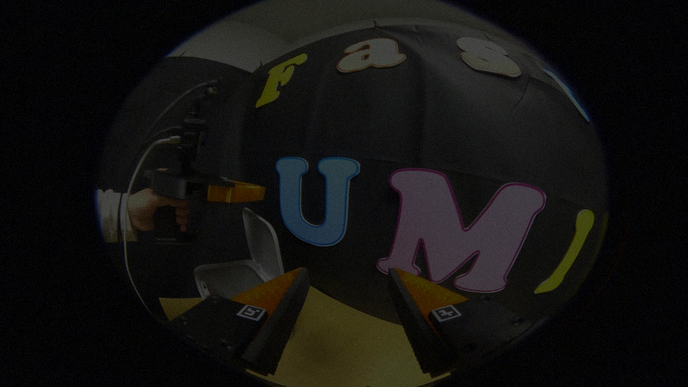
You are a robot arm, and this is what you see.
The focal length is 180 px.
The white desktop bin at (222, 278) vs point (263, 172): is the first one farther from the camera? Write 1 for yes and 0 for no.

0

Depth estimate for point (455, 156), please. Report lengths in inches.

11.8 inches.

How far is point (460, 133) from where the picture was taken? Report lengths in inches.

11.2 inches.

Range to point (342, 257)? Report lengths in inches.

20.8 inches.

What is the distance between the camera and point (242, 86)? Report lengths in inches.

27.4 inches.

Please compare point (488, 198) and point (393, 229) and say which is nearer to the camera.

Point (488, 198).

